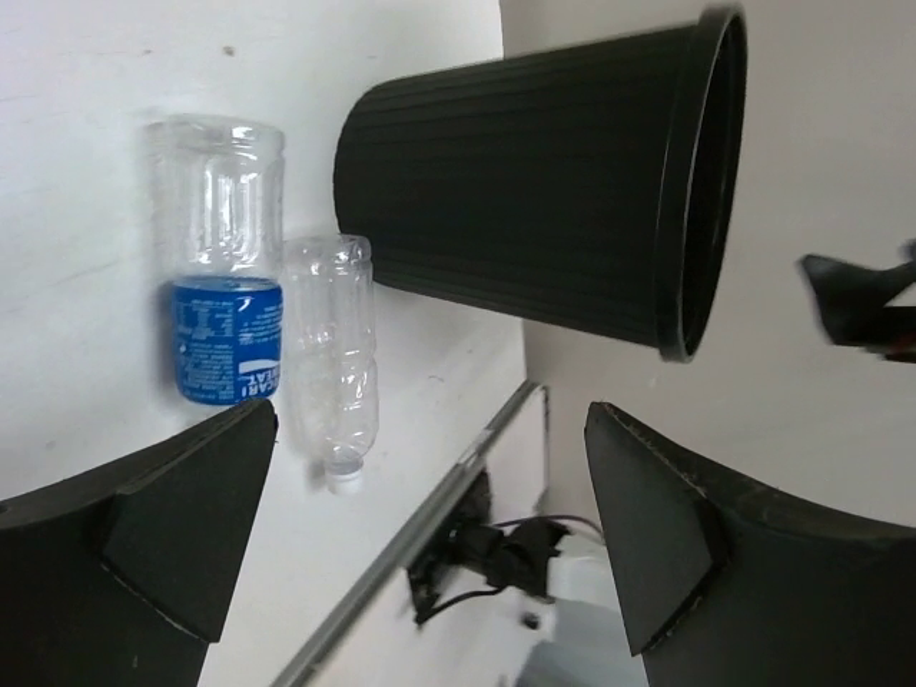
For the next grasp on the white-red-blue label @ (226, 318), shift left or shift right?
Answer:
Left
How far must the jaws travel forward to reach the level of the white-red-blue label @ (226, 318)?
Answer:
13 cm
